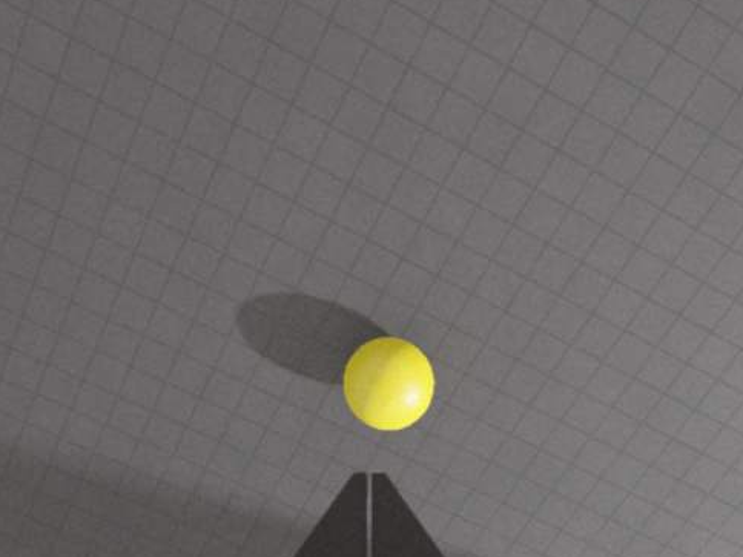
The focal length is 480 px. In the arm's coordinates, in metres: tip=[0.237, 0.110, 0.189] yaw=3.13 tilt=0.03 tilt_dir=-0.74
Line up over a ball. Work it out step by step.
Ball: at (389, 382)
Where the gripper would land: (376, 307)
Offset right in the picture: about 0.006 m
Offset up in the picture: about -0.021 m
Picture right, in the arm's axes = (cos(yaw), sin(yaw)) = (cos(3.13), sin(3.13)) = (-1.000, 0.012)
Picture up, in the arm's axes = (-sin(yaw), cos(yaw)) = (-0.012, -1.000)
Move = offset right * picture right + offset up * picture up = 0.006 * (-1.000, 0.012) + (-0.021) * (-0.012, -1.000) = (-0.006, 0.021) m
Target = tip + move = (0.237, 0.110) + (-0.006, 0.021) = (0.231, 0.131) m
Distance to move = sqrt((-0.006)^2 + 0.021^2) = 0.022 m
Lined up before the move (within 0.02 m)? 0.022 >= 0.02, so no
